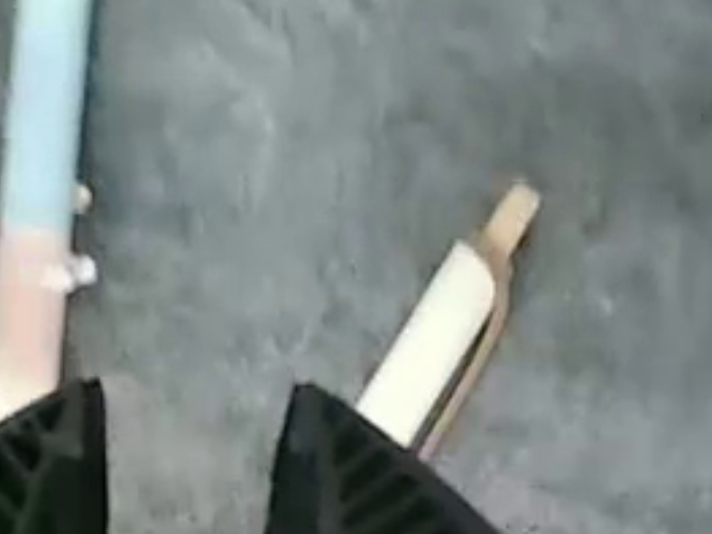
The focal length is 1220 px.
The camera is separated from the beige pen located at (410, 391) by 201 millimetres.
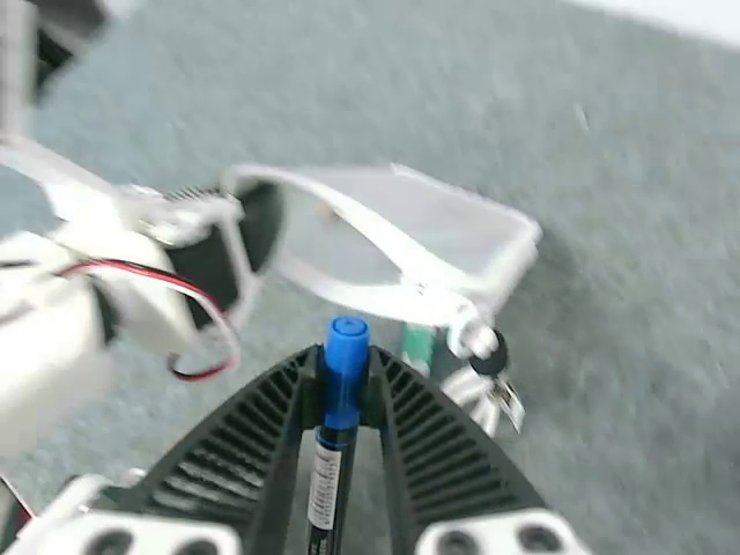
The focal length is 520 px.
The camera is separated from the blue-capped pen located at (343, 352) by 126 millimetres.
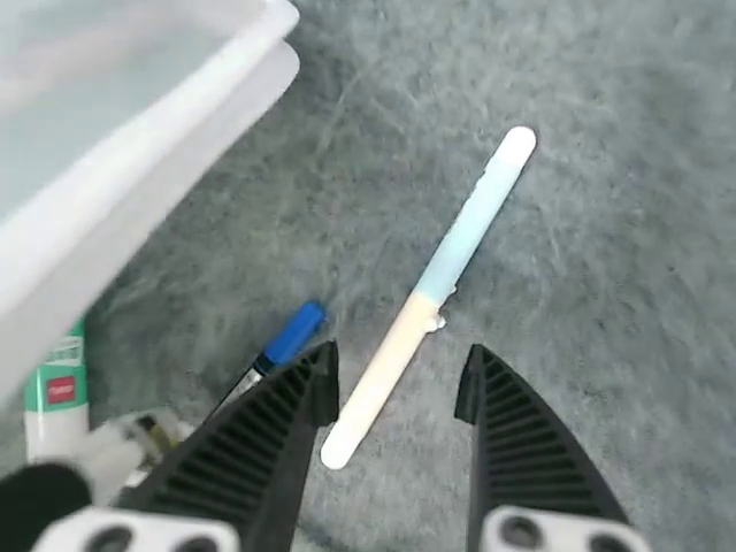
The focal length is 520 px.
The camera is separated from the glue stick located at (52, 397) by 189 millimetres.
